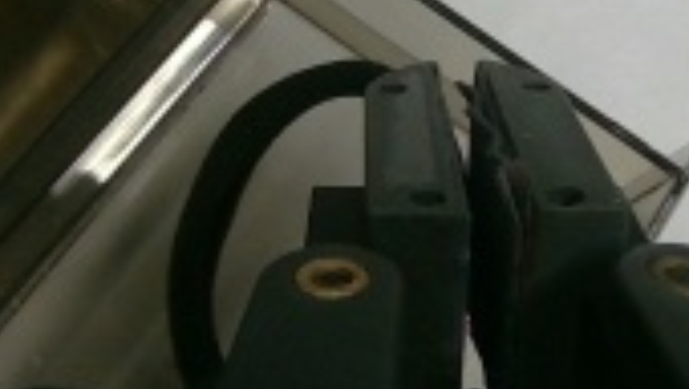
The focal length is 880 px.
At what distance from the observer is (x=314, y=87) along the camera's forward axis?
0.167 meters

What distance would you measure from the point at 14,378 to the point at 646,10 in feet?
0.472

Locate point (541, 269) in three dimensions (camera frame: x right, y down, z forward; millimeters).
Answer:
(18, 7, 79)

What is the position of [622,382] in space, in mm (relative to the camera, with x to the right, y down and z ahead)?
(22, 15, 70)

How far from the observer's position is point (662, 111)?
0.583 feet

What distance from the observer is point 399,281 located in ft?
0.240

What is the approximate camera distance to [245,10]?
0.169 metres

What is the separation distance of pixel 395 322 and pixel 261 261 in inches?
3.87

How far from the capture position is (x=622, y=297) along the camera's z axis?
0.233 ft

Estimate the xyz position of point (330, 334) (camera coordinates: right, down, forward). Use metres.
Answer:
(-0.001, 0.010, 0.067)

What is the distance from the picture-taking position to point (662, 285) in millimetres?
71

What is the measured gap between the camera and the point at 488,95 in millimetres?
98

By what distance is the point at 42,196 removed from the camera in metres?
0.148

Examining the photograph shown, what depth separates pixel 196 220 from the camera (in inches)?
6.41
